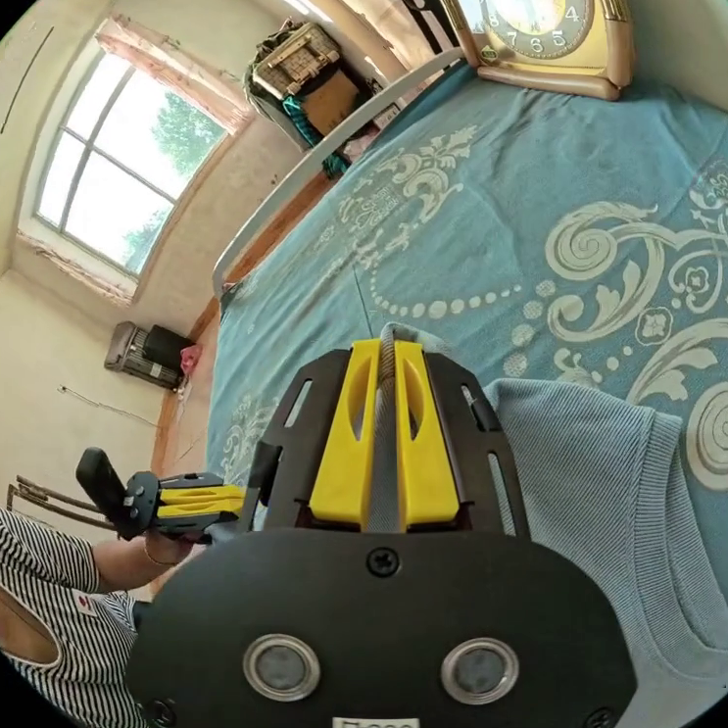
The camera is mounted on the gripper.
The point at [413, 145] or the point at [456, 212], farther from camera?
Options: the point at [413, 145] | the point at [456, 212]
the point at [413, 145]
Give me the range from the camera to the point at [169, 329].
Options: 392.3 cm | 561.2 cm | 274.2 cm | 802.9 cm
392.3 cm
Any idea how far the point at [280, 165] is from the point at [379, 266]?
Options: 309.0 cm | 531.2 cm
309.0 cm
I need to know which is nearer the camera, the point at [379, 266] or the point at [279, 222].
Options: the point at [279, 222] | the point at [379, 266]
the point at [379, 266]
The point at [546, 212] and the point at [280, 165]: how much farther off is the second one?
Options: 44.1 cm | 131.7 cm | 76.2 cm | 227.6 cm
227.6 cm
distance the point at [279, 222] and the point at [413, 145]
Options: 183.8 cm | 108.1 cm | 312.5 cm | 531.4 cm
312.5 cm
